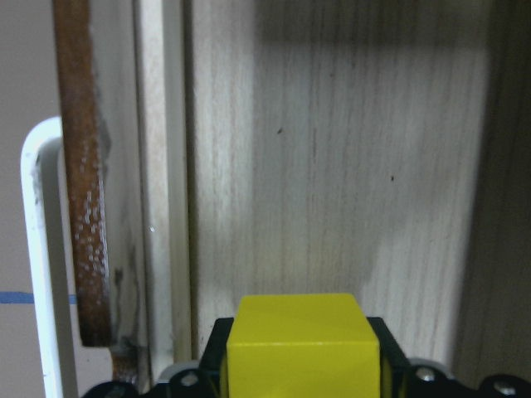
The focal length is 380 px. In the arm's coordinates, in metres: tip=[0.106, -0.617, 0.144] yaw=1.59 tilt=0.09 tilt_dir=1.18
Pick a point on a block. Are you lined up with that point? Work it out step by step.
Block: at (298, 340)
Going straight down, the gripper lands at: (297, 338)
Error right in the image ≈ -0.004 m
Error up in the image ≈ 0.014 m
Image right, in the arm's axes = (cos(yaw), sin(yaw)) = (cos(1.59), sin(1.59)) = (-0.019, 1.000)
Image up, in the arm's axes = (-sin(yaw), cos(yaw)) = (-1.000, -0.019)
Move = error right * image right + error up * image up = -0.004 * (-0.019, 1.000) + 0.014 * (-1.000, -0.019) = (-0.014, -0.004) m
New position = tip + move = (0.106, -0.617) + (-0.014, -0.004) = (0.092, -0.621) m
Length of the move = sqrt((-0.014)^2 + (-0.004)^2) = 0.015 m
Lined up (within 0.02 m)? 0.015 < 0.02, so yes
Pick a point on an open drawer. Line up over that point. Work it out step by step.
Open drawer: at (331, 166)
Going straight down, the gripper lands at: (297, 338)
Error right in the image ≈ 0.019 m
Error up in the image ≈ 0.070 m
Image right, in the arm's axes = (cos(yaw), sin(yaw)) = (cos(1.59), sin(1.59)) = (-0.019, 1.000)
Image up, in the arm's axes = (-sin(yaw), cos(yaw)) = (-1.000, -0.019)
Move = error right * image right + error up * image up = 0.019 * (-0.019, 1.000) + 0.070 * (-1.000, -0.019) = (-0.070, 0.018) m
New position = tip + move = (0.106, -0.617) + (-0.070, 0.018) = (0.036, -0.599) m
Length of the move = sqrt((-0.070)^2 + 0.018^2) = 0.072 m
Lined up already (within 0.02 m)? 0.072 >= 0.02, so no
